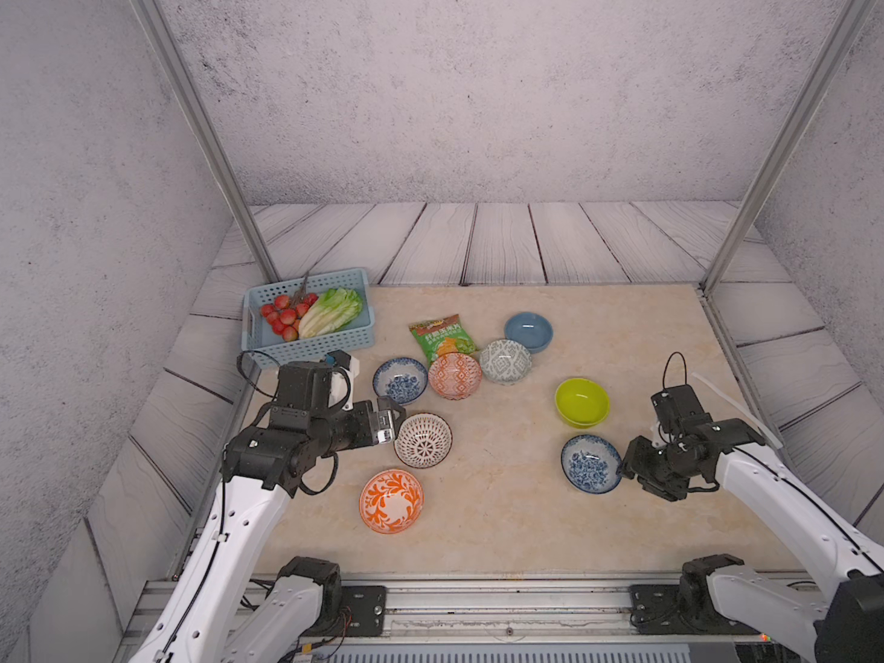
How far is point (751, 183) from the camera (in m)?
1.04
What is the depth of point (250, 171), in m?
1.02
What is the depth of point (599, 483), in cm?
87.5
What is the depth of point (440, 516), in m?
0.85
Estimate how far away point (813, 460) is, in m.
0.91
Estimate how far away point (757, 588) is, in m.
0.57
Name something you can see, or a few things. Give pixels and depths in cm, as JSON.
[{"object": "grey green patterned bowl", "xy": [505, 361], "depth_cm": 106.3}, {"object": "red patterned bowl", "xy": [453, 375], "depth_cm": 103.7}, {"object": "white brown lattice bowl", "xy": [423, 441], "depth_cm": 93.0}, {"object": "green lettuce head", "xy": [336, 308], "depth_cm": 110.6}, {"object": "aluminium rail front", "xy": [454, 618], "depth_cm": 74.1}, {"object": "red cherry tomatoes bunch", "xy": [284, 315], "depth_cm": 111.7}]
